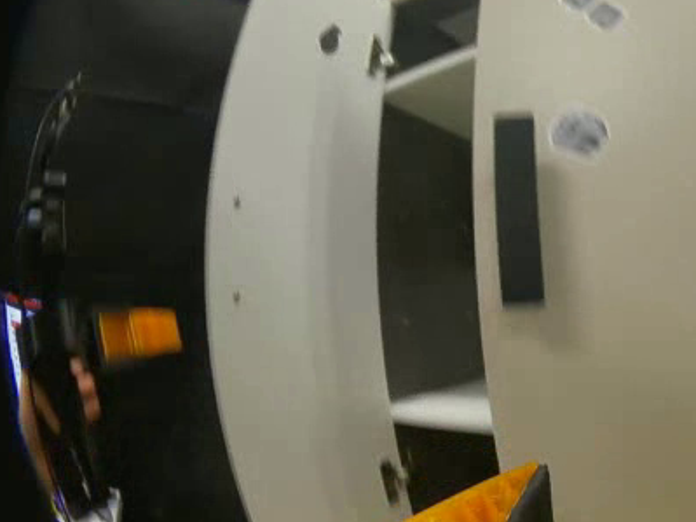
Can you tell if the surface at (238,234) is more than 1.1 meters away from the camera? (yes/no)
No.
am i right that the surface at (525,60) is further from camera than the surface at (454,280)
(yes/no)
No.
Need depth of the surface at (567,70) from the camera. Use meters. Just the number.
0.390
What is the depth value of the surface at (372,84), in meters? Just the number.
0.709
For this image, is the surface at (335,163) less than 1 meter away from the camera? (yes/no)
Yes.
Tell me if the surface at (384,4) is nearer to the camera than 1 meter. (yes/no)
Yes.
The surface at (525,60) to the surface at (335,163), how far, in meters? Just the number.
0.308
